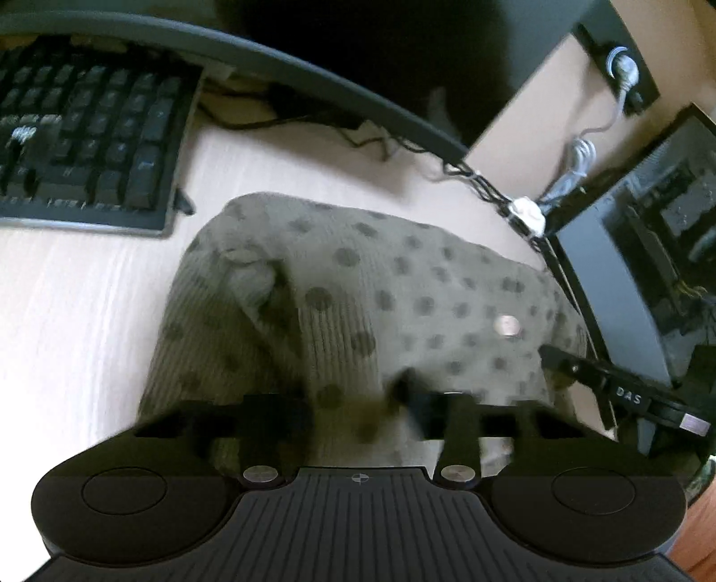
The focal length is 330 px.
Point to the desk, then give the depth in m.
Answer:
(81, 314), 0.140 m

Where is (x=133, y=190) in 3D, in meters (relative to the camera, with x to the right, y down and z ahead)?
(-0.148, -0.066, 0.167)

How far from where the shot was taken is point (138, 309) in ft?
0.551

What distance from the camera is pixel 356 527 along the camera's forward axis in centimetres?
4.4

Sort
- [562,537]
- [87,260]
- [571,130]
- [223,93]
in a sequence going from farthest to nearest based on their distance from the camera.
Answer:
[571,130], [223,93], [87,260], [562,537]

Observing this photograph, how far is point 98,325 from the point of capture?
0.476ft

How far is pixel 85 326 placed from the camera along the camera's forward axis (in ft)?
0.456

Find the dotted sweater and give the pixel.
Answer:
(403, 296)

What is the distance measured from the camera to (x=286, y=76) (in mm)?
177

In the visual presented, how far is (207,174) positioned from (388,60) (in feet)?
0.595

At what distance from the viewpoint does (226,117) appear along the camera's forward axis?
0.298 meters

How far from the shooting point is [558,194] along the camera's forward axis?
1.722 ft

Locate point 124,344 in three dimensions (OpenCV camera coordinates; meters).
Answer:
(-0.137, 0.029, 0.152)

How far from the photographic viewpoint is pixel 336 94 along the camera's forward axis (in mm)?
195

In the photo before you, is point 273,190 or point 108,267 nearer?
point 108,267

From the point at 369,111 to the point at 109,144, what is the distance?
7.34 inches

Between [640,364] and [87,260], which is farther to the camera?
[640,364]

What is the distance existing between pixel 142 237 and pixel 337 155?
276mm

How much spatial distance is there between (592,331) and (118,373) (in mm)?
578
